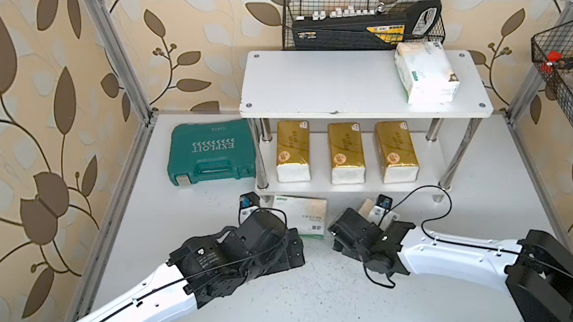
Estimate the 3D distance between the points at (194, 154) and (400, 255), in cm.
66.2
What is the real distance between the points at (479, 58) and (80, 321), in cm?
110.4
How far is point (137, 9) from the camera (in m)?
0.998
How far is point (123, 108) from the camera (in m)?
1.150
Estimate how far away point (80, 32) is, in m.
0.938
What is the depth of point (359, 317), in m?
0.840
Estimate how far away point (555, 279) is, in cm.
49.8
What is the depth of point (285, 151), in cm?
95.7
